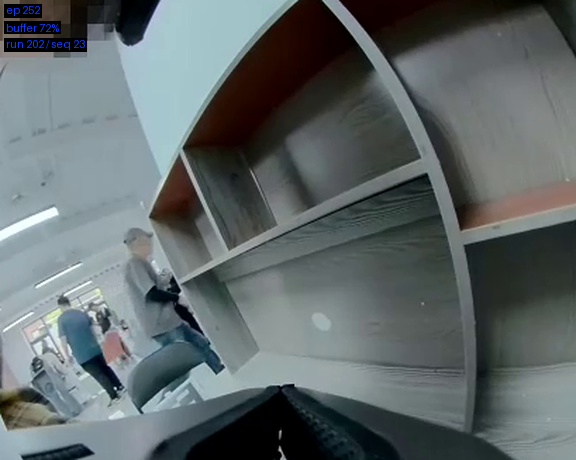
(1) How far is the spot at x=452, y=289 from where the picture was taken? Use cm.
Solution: 26.6 centimeters
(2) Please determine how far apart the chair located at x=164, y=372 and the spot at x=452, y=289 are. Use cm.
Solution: 121.9 centimeters
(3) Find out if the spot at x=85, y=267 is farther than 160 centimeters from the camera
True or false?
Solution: true
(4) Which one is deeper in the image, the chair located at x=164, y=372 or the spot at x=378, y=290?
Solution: the chair located at x=164, y=372
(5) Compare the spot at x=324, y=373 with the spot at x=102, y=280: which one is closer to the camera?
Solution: the spot at x=324, y=373
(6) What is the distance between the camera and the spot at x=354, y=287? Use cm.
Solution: 37.8 centimeters
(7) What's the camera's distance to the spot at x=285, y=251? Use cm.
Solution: 43.7 centimeters
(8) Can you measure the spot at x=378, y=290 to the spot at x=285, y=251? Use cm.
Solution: 19.8 centimeters
